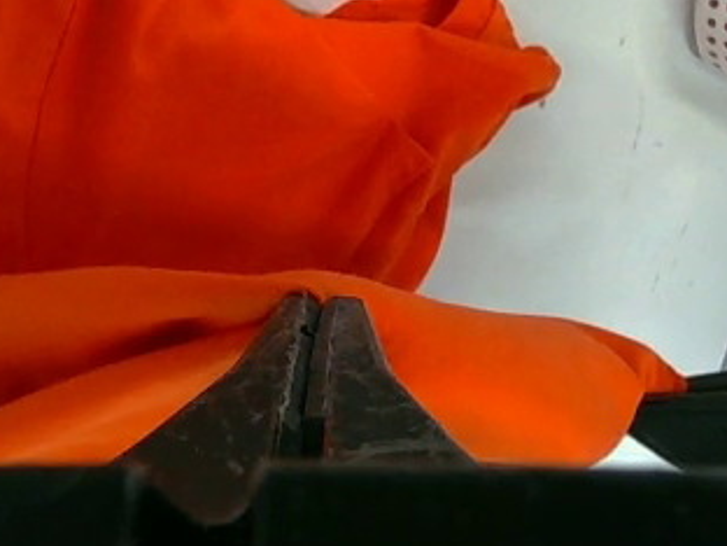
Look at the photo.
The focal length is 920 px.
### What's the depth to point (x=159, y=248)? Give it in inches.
12.0 in

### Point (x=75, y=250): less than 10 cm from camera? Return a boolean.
false

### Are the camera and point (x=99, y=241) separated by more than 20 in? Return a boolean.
false

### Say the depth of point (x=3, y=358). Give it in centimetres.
21.3 cm

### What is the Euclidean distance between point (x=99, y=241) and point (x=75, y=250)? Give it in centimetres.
0.8 cm

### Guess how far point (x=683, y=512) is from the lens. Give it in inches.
1.3 in

